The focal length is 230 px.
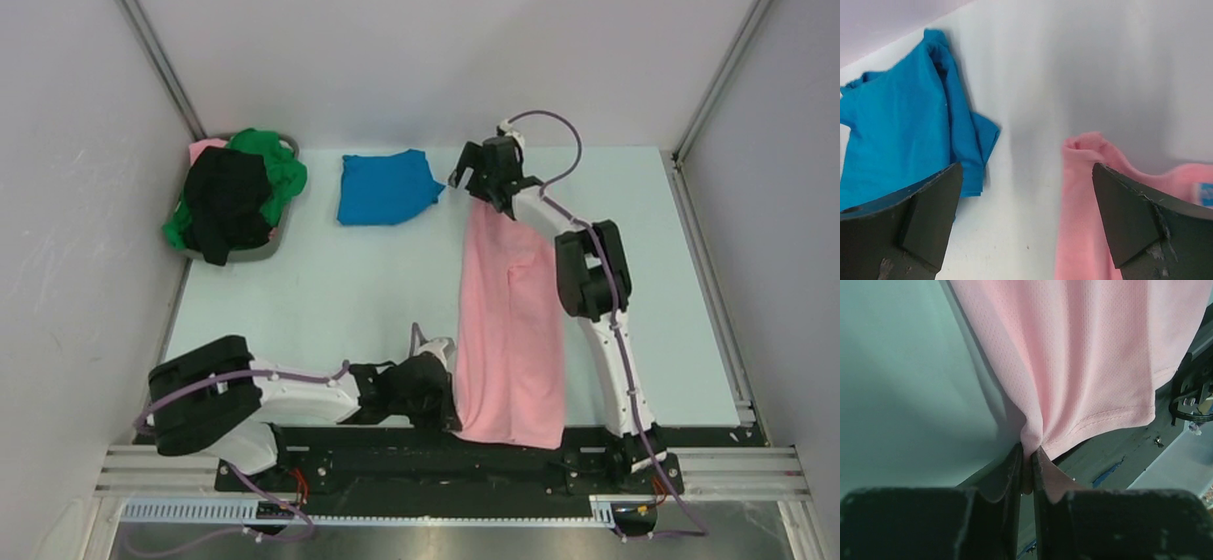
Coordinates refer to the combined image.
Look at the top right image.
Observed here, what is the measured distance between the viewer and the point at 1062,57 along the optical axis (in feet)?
0.592

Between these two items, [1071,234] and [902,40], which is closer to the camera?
[1071,234]

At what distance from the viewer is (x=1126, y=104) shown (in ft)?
0.515

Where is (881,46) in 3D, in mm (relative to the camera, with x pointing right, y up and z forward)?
(-198, 126, 301)

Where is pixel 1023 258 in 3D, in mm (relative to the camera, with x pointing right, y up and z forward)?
(-5, -101, 197)

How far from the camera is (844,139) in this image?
357 millimetres

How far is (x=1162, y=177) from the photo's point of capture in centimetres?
14.2

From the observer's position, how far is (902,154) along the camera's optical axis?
0.759ft

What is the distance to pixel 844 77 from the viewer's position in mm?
359

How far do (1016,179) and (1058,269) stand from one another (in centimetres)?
7.8

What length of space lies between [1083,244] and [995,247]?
0.088 meters

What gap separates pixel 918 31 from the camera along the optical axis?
0.266 m

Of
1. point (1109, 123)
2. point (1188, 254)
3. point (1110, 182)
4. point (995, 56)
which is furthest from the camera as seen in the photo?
point (995, 56)

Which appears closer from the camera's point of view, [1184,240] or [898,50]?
[1184,240]

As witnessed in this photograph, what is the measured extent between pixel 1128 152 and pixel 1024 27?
135mm

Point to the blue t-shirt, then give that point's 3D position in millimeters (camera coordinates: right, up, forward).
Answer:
[892, 134], at (-143, 8, 237)

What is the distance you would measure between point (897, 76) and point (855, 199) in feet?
0.539

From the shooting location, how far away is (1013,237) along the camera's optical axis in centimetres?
20.2
